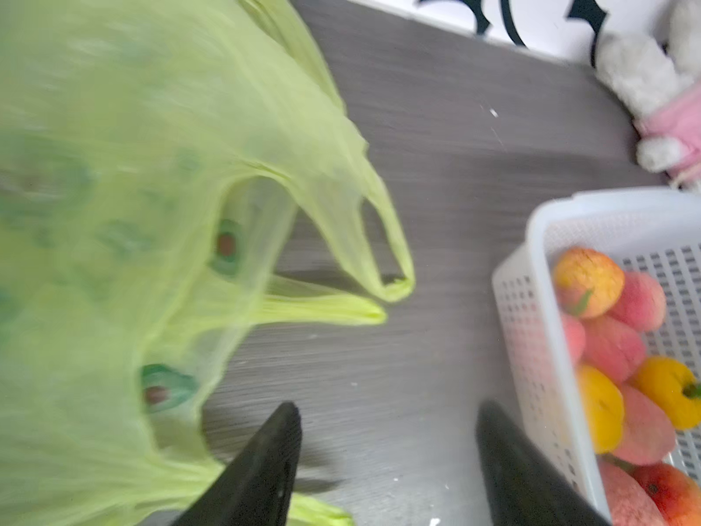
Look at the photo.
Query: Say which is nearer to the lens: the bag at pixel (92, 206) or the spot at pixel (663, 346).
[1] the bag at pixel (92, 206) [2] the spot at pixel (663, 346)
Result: [1]
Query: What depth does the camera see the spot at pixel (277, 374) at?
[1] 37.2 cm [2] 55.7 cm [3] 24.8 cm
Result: [3]
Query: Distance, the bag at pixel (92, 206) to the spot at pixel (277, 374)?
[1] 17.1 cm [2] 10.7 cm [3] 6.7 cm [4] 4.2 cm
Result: [1]
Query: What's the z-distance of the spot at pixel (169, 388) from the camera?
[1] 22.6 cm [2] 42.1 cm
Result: [1]
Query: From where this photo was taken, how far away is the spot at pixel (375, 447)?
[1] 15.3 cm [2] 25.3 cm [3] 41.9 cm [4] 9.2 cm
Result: [2]
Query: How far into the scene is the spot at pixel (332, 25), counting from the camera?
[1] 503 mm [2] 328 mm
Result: [2]
